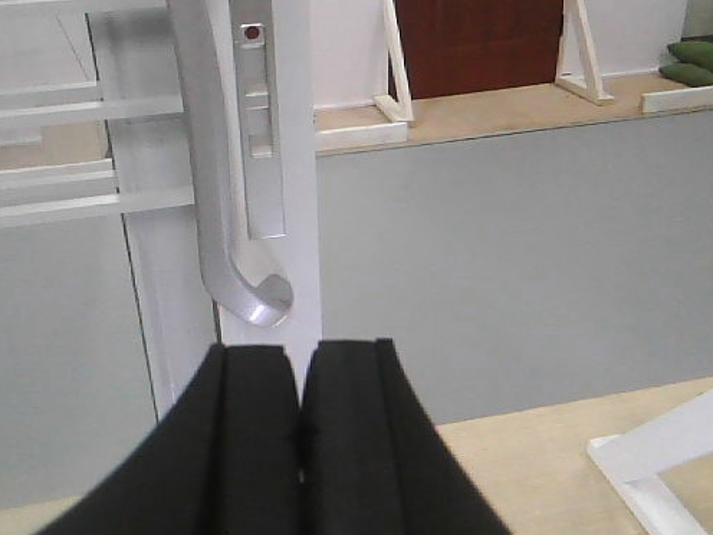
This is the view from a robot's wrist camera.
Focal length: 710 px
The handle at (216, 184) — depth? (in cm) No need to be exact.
42
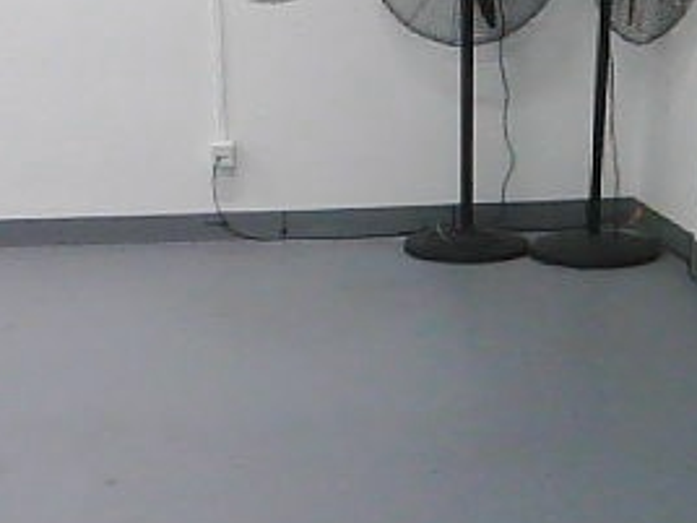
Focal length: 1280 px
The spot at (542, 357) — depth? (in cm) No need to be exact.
307
